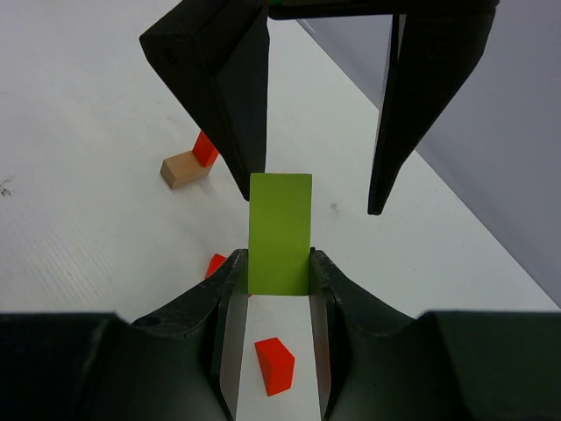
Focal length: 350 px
**Question:** Estimate the actual length of the lime green block near (x=279, y=196).
A) 87 mm
B) 27 mm
C) 48 mm
**Answer:** C

**Question:** Width of the red block near (x=277, y=360) please.
A) 45 mm
B) 65 mm
C) 93 mm
D) 31 mm
**Answer:** D

**Question:** Please work out how wide the lime green block near (x=279, y=196) is.
A) 46 mm
B) 24 mm
**Answer:** B

**Question:** Identify the one closer to the camera: the lime green block near (x=279, y=196) or the red block near (x=277, y=360).
A) the red block
B) the lime green block
**Answer:** B

**Question:** If I'm looking through this camera, how far away is the tan block near (x=181, y=168)?
A) 245 mm
B) 360 mm
**Answer:** B

